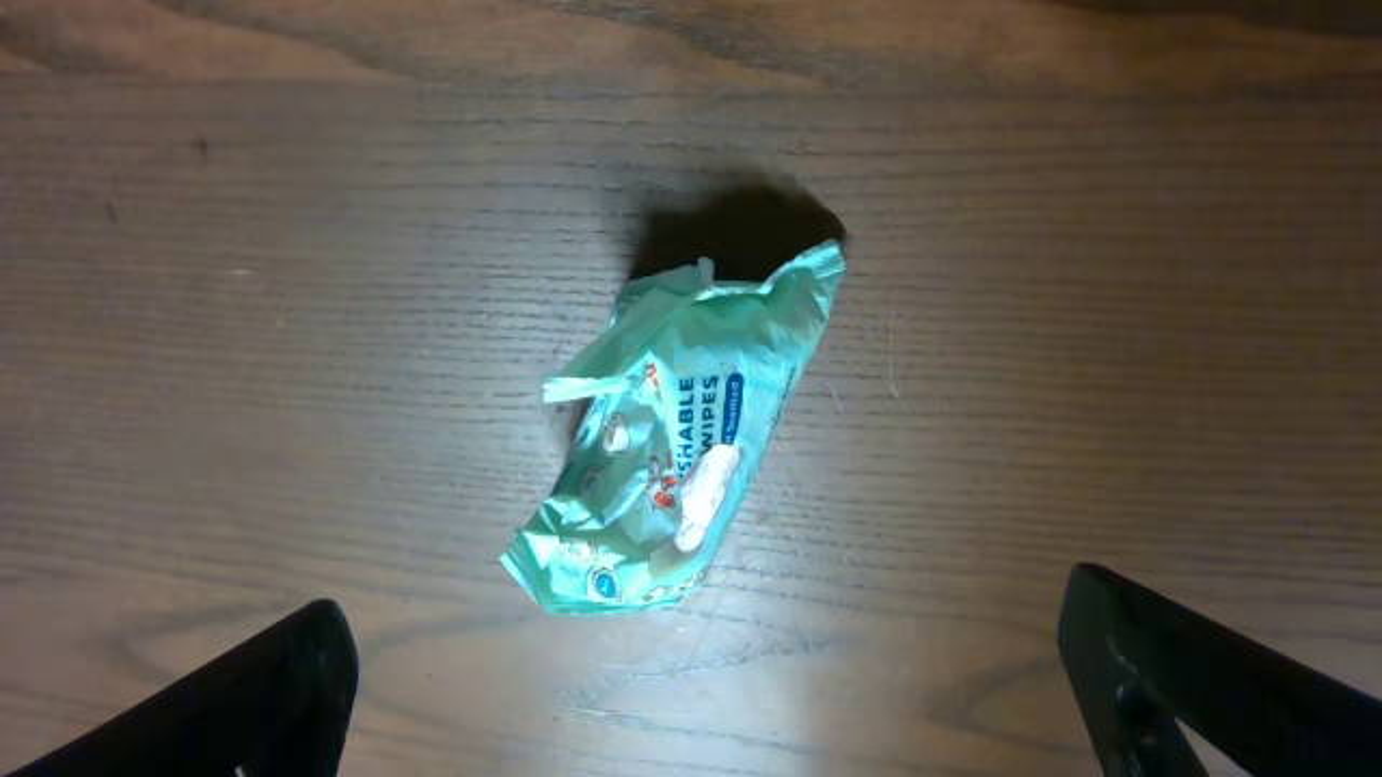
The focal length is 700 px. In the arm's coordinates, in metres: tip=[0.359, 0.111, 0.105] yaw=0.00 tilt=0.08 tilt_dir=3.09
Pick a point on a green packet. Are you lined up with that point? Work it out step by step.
Green packet: at (694, 365)
Going straight down, the gripper lands at: (711, 413)
Error right in the picture ~ -0.004 m
Error up in the picture ~ 0.011 m
Picture right, in the arm's axes = (cos(yaw), sin(yaw)) = (cos(0.00), sin(0.00)) = (1.000, 0.000)
Picture up, in the arm's axes = (-sin(yaw), cos(yaw)) = (0.000, 1.000)
Move = error right * picture right + error up * picture up = -0.004 * (1.000, 0.000) + 0.011 * (0.000, 1.000) = (-0.004, 0.011) m
Goal = tip + move = (0.359, 0.111) + (-0.004, 0.011) = (0.355, 0.122) m
Distance to move = sqrt((-0.004)**2 + 0.011**2) = 0.012 m
Lined up (within 0.02 m)? 0.012 < 0.02, so yes
